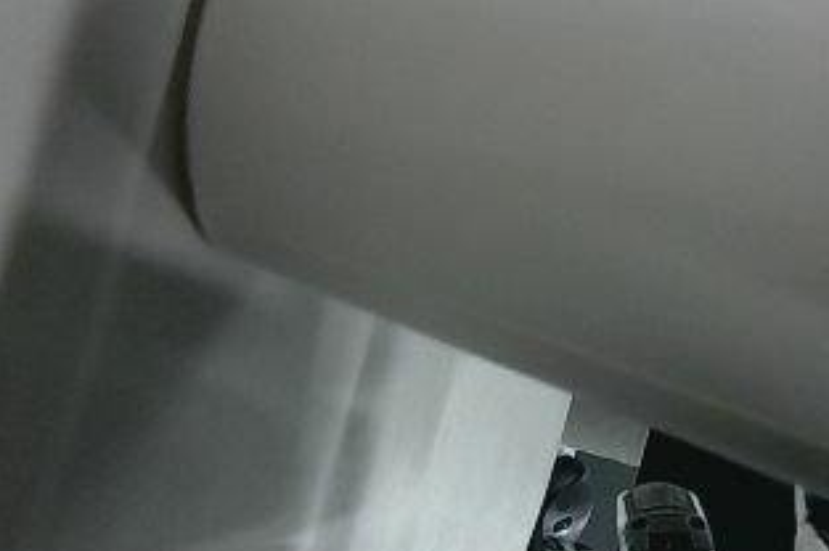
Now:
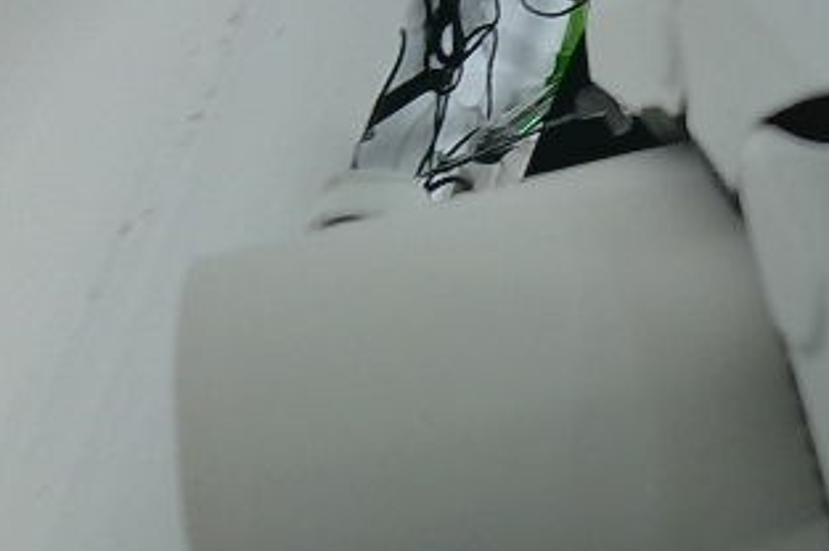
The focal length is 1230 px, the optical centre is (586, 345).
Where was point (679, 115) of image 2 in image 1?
on the gripper
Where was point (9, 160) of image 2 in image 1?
out of view
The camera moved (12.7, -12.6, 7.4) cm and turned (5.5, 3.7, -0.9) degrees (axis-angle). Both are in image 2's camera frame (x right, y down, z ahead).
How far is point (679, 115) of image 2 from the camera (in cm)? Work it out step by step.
In image 1: it moves with the camera, so can't triangulate
Depth by eye ≈ 11.8 cm
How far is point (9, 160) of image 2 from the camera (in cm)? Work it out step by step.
In image 1: out of view, so can't triangulate
Depth by eye ≈ 24.9 cm
